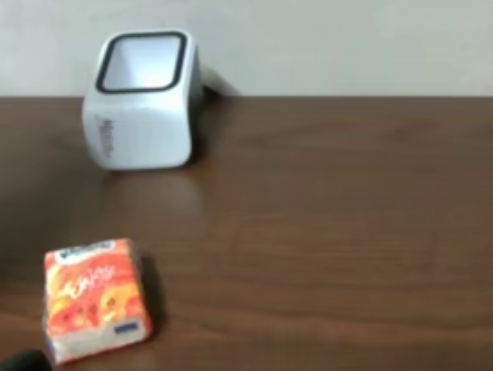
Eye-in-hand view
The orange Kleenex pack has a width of 0.052 m.
